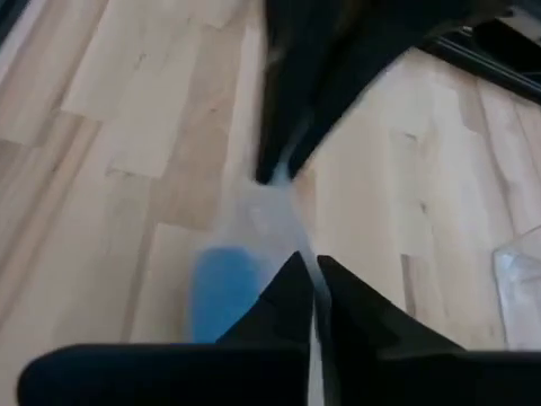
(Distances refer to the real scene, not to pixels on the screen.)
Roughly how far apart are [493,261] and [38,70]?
0.464m

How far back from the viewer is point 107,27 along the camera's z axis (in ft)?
1.086

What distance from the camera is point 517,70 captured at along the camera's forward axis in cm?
14.9

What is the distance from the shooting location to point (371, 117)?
414 mm

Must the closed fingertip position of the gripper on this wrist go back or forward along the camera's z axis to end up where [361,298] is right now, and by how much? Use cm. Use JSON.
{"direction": "back", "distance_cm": 3.3}

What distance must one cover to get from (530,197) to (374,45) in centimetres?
48.4

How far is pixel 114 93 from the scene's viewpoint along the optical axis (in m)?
0.305

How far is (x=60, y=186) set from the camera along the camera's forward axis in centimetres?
25.7

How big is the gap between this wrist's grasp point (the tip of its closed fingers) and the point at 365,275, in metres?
0.226

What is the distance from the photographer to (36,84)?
0.930 ft

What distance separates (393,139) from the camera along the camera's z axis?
0.412m

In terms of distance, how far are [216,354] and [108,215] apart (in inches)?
9.86

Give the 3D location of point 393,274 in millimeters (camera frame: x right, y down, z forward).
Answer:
(113, 65, 330)

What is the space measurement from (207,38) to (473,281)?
0.366 m

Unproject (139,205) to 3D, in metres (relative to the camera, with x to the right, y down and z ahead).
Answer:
(-0.096, 0.002, 0.272)

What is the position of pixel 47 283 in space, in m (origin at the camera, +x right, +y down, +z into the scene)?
(-0.138, 0.050, 0.229)

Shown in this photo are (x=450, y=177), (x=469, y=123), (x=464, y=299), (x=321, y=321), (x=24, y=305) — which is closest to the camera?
(x=321, y=321)

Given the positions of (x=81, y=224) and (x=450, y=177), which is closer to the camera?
(x=81, y=224)

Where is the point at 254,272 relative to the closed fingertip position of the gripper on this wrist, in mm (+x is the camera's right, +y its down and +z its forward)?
(-25, 30, 154)

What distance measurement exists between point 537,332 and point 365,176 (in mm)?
239

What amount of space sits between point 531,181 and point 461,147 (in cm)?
12.4

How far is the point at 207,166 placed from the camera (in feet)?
1.008

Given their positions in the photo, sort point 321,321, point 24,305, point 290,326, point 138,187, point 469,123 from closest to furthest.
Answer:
1. point 290,326
2. point 321,321
3. point 24,305
4. point 138,187
5. point 469,123

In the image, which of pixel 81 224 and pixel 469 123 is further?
pixel 469 123

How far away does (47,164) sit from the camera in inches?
10.25

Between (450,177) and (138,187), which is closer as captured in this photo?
(138,187)

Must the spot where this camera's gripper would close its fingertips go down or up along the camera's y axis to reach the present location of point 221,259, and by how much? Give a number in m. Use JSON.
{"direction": "down", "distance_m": 0.024}
